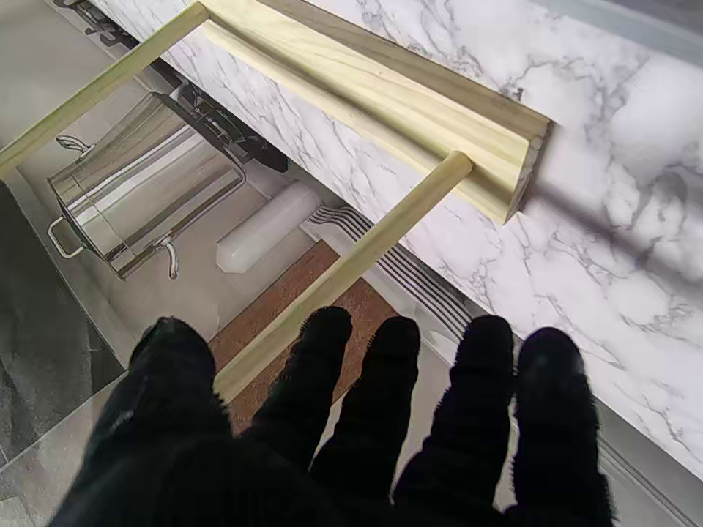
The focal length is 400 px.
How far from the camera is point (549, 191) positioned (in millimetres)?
223

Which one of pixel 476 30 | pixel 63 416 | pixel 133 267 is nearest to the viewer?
pixel 476 30

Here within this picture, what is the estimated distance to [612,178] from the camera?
186mm

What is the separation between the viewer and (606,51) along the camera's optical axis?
0.147m

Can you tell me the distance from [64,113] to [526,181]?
34.7 cm

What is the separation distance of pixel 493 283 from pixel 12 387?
0.588 metres

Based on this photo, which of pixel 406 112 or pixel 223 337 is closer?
pixel 406 112

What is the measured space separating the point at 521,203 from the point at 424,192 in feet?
0.220

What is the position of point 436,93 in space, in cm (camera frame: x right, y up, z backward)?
(4.2, 8.5, -20.6)

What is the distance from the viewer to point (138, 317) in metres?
0.501

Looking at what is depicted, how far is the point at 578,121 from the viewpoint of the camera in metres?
0.177

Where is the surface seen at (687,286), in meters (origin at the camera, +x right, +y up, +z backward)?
(0.162, -0.011, -0.201)

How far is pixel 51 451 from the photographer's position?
0.448m

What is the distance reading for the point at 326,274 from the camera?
0.217m

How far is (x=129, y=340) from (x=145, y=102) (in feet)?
1.399

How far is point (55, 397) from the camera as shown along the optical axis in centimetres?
46.9

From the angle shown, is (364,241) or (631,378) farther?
(631,378)

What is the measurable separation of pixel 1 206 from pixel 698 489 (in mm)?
974

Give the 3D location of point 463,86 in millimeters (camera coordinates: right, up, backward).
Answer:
(55, 87, -202)

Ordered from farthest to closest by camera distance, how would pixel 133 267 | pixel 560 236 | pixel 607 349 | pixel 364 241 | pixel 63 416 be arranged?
1. pixel 133 267
2. pixel 63 416
3. pixel 607 349
4. pixel 560 236
5. pixel 364 241

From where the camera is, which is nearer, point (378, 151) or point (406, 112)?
point (406, 112)

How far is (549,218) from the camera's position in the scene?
0.240 meters

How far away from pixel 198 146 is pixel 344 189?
29.8cm
